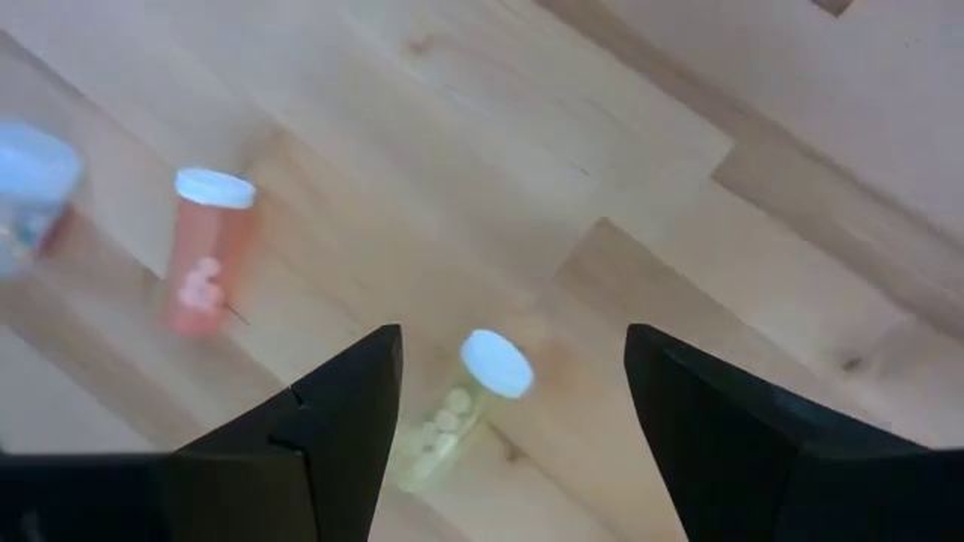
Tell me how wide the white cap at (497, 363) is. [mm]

27

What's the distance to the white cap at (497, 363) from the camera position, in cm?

16.9

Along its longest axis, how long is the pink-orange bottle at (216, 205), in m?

0.068

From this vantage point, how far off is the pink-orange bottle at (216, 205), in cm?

18.0

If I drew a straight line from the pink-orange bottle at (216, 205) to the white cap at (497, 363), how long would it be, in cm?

11.9

